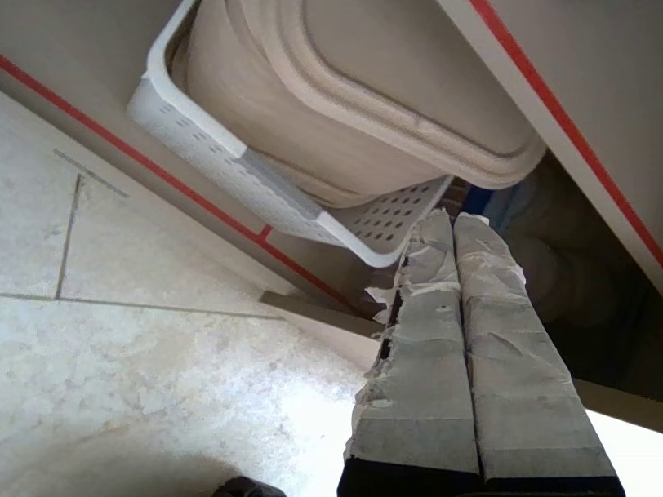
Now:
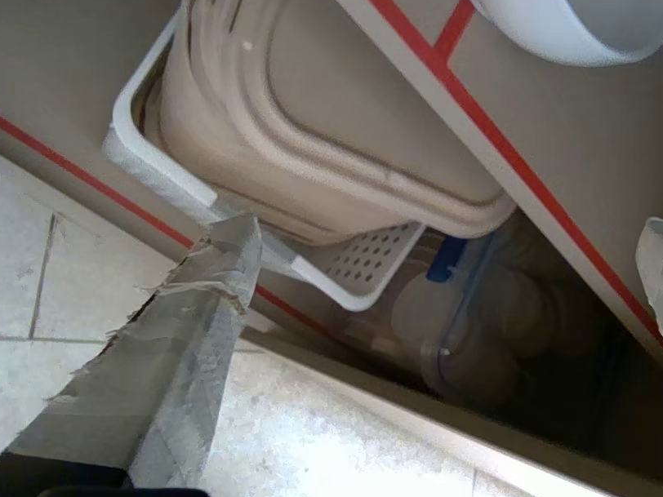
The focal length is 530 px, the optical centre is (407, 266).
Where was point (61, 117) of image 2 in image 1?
[88, 77]
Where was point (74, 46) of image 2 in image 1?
[100, 6]
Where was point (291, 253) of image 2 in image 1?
[317, 208]
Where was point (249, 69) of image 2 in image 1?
[286, 10]
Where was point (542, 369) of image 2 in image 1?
[558, 334]
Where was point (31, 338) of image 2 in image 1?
[58, 297]
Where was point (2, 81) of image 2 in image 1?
[30, 39]
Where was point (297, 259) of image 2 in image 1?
[323, 215]
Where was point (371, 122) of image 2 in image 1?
[402, 68]
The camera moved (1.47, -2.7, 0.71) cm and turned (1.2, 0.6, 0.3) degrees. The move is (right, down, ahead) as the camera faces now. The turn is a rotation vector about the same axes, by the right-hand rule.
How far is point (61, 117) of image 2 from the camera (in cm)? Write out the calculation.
Match in image 1: (88, 77)
Lens distortion: small
Without the rotation = (88, 77) rotated by (-1.2, -0.6, -0.3) degrees = (82, 90)
Parallax in y = 90 − 117 = -27 px
Pixels from centre = 90 − 266 = -176 px
Depth = (focal length × move down − pixels from centre × move ahead) / parallax = (530 × (-2.7) − (-176) × 0.71) / (-27) = (-1431 − (-124.96)) / (-27) = -1306.04 / (-27) = 48.4 cm
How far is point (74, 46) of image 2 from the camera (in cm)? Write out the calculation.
Match in image 1: (100, 6)
Lens distortion: small
Without the rotation = (100, 6) rotated by (-1.2, -0.6, -0.3) degrees = (94, 20)
Parallax in y = 20 − 46 = -26 px
Pixels from centre = 20 − 266 = -246 px
Depth = (focal length × move down − pixels from centre × move ahead) / parallax = (530 × (-2.7) − (-246) × 0.71) / (-26) = (-1431 − (-174.66)) / (-26) = -1256.34 / (-26) = 48.3 cm
